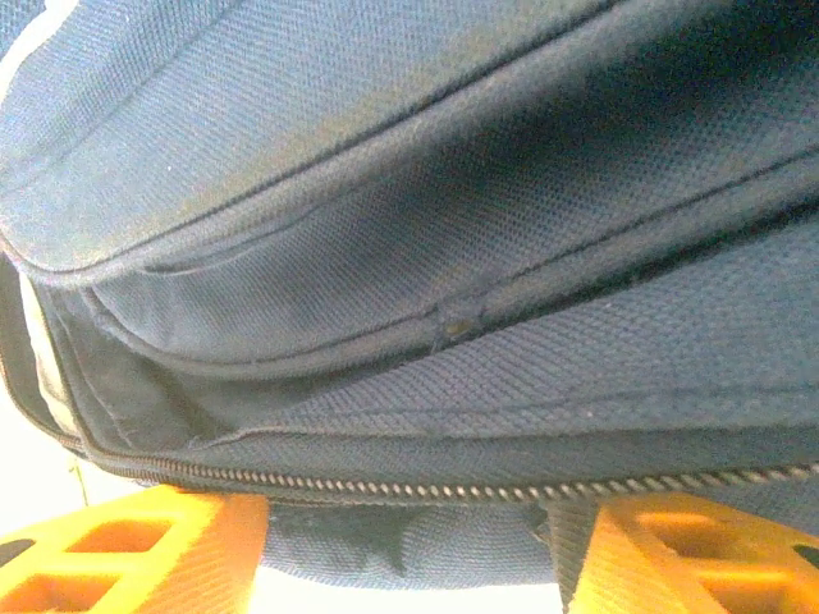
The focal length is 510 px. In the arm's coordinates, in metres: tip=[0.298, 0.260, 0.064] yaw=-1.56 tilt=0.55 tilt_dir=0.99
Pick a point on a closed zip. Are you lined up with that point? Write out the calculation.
Closed zip: pixel (422, 489)
Going straight down, the gripper lands at: (410, 485)
Error right in the image ≈ 0.012 m
Error up in the image ≈ 0.012 m
Image right, in the arm's axes = (cos(yaw), sin(yaw)) = (cos(-1.56), sin(-1.56)) = (0.011, -1.000)
Image up, in the arm's axes = (-sin(yaw), cos(yaw)) = (1.000, 0.011)
Move = error right · image right + error up · image up = 0.012 · (0.011, -1.000) + 0.012 · (1.000, 0.011) = (0.012, -0.012) m
New position = tip + move = (0.298, 0.260) + (0.012, -0.012) = (0.310, 0.248) m
Distance to move = √(0.012² + (-0.012)²) = 0.017 m
Lined up (within 0.02 m)? 0.017 < 0.02, so yes
